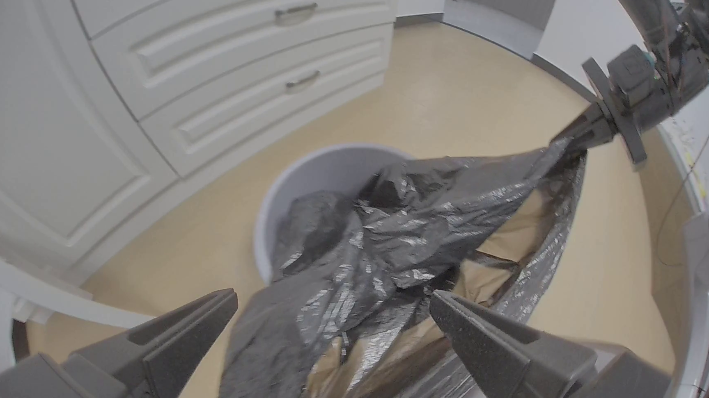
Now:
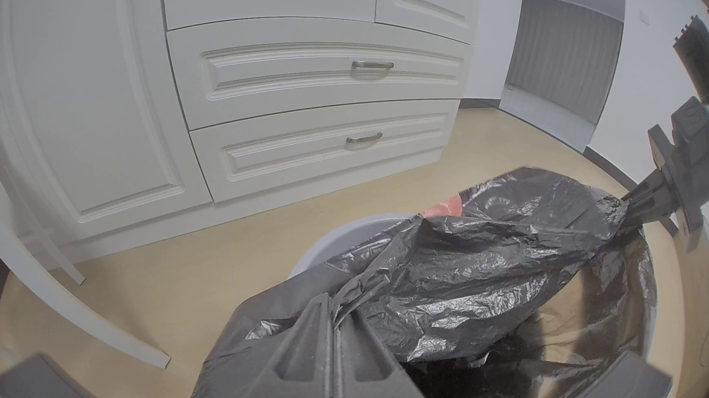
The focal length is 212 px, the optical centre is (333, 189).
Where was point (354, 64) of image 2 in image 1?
[278, 13]
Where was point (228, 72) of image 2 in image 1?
[157, 56]
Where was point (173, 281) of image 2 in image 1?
[171, 259]
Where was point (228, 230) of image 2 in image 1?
[201, 198]
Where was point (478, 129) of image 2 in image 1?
[421, 47]
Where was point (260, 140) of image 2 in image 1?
[205, 108]
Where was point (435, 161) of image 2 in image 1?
[379, 86]
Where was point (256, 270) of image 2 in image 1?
[237, 224]
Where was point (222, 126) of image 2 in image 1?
[166, 107]
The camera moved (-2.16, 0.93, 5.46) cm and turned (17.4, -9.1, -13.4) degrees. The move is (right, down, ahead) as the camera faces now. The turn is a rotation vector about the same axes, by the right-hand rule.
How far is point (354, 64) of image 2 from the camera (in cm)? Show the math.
In image 1: (278, 13)
Lens distortion: too large to triangulate
Estimated depth ≈ 41.1 cm
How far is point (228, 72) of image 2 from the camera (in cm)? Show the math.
In image 1: (157, 56)
Lens distortion: too large to triangulate
Estimated depth ≈ 32.2 cm
